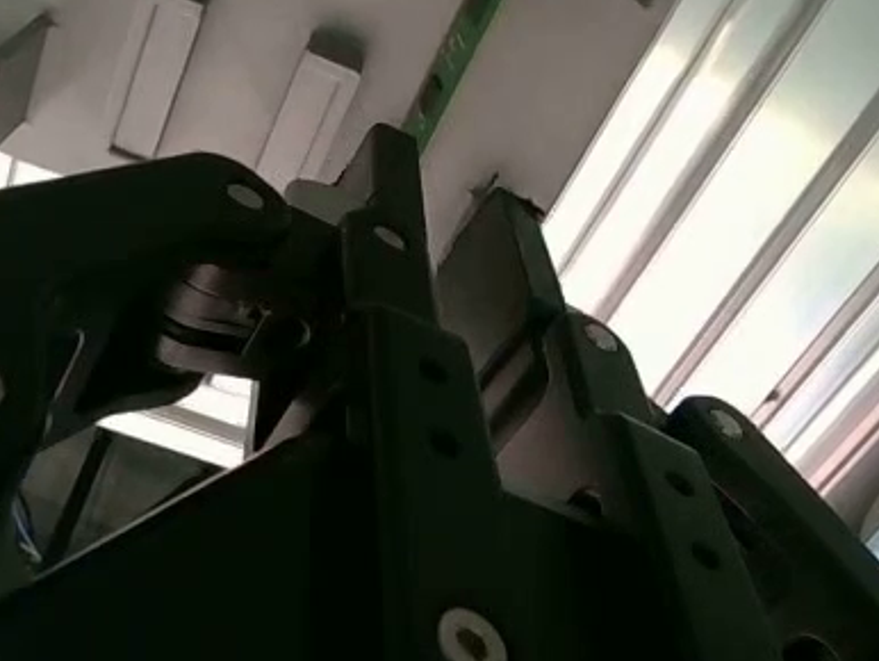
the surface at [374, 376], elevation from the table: 7 in.
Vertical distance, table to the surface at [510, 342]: 6 in.
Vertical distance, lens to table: 10 in.
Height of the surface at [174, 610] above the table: 8 in.
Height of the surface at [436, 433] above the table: 8 in.
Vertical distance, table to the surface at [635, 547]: 8 in.
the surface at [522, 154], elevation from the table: 0 in.
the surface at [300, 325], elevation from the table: 6 in.
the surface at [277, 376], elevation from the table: 7 in.
